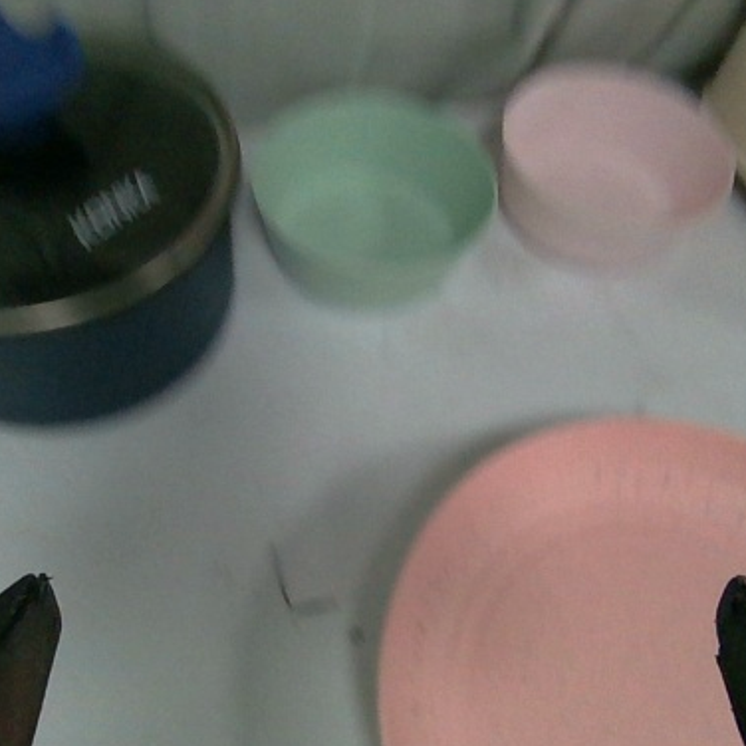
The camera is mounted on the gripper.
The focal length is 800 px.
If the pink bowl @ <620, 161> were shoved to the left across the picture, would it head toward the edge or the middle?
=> the middle
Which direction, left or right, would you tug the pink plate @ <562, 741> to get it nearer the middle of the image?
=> left
